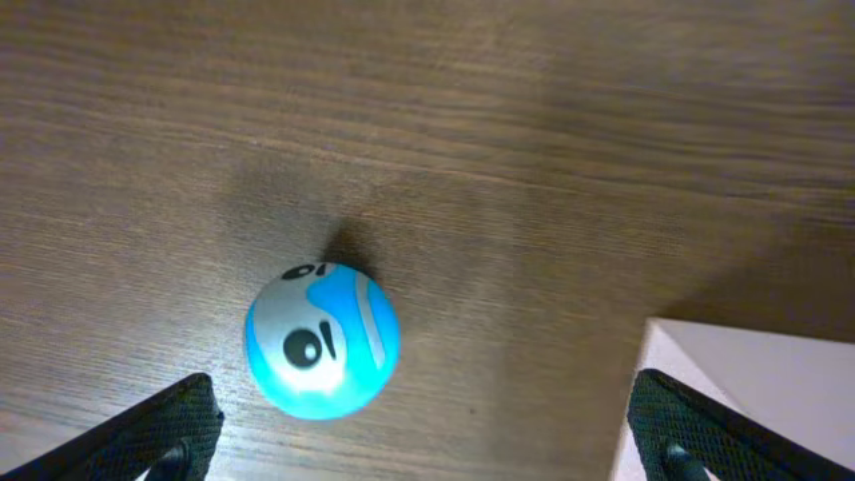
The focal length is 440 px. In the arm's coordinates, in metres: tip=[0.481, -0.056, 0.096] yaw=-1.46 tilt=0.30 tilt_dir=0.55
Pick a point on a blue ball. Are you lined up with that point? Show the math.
Blue ball: pixel (322, 322)
Spot straight below the gripper: (456, 275)
Gap right in the picture ≈ -0.042 m
Gap up in the picture ≈ -0.004 m
Picture right, in the arm's axes = (cos(yaw), sin(yaw)) = (cos(-1.46), sin(-1.46)) = (0.111, -0.994)
Picture up, in the arm's axes = (-sin(yaw), cos(yaw)) = (0.994, 0.111)
Move = gap right * picture right + gap up * picture up = -0.042 * (0.111, -0.994) + (-0.004) * (0.994, 0.111) = (-0.009, 0.041) m
New position = tip + move = (0.481, -0.056) + (-0.009, 0.041) = (0.472, -0.015) m
Distance to move = sqrt((-0.009)^2 + 0.041^2) = 0.042 m
Lined up (within 0.02 m)? 0.042 >= 0.02, so no
